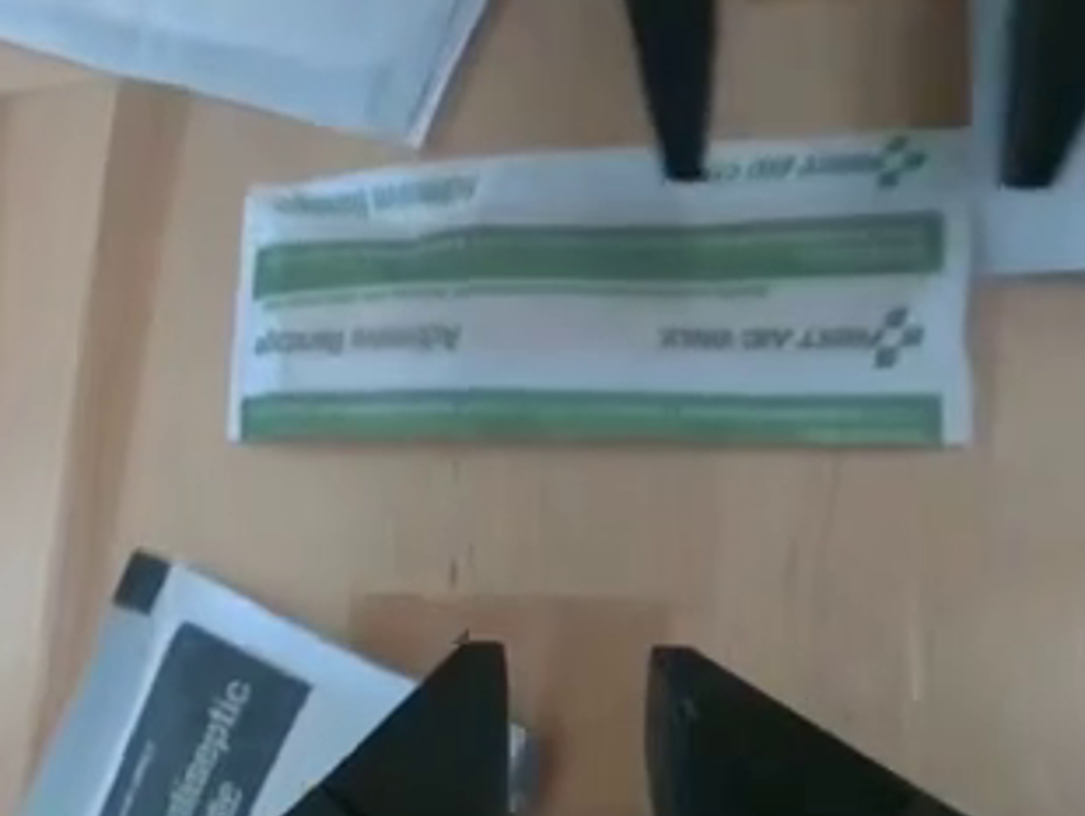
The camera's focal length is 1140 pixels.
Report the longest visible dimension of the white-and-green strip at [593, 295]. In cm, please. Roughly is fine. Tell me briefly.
9 cm.
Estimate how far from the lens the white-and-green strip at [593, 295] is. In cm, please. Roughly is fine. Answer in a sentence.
That's 14 cm.
